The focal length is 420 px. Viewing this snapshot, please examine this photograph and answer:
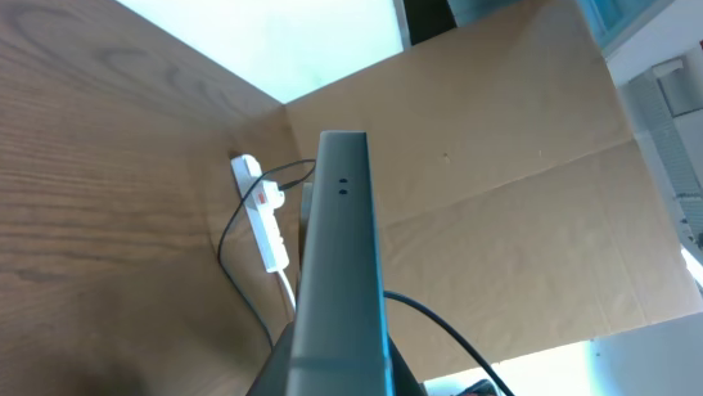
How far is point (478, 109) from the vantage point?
1057 mm

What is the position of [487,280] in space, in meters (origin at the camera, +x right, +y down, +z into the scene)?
(0.338, 0.206, 1.041)

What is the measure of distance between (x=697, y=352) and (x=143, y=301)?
425.6cm

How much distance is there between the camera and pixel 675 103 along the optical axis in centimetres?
340.7

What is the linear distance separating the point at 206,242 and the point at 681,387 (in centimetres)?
418.3

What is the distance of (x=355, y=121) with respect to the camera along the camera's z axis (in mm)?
1132

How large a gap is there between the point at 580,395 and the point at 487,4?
11.721 feet

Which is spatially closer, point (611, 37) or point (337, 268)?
point (337, 268)

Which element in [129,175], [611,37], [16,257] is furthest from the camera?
[611,37]

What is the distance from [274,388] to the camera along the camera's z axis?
0.07 metres

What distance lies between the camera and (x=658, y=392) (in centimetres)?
334.1

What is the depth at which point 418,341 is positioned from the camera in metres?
1.04

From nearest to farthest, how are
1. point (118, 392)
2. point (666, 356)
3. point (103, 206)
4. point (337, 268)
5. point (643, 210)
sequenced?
point (337, 268)
point (118, 392)
point (103, 206)
point (643, 210)
point (666, 356)

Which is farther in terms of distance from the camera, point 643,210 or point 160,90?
point 643,210

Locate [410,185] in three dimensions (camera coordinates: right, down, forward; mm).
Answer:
(153, -32, 1090)

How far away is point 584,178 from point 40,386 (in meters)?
1.07

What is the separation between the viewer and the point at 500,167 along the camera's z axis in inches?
41.04

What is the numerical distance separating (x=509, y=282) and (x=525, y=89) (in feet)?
1.57

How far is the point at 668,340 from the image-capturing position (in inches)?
131.50

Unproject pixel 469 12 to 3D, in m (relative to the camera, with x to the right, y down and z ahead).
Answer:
(0.303, -0.477, 1.071)

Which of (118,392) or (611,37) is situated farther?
(611,37)

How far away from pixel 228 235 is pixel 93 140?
0.25m

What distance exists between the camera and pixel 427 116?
1.09 metres
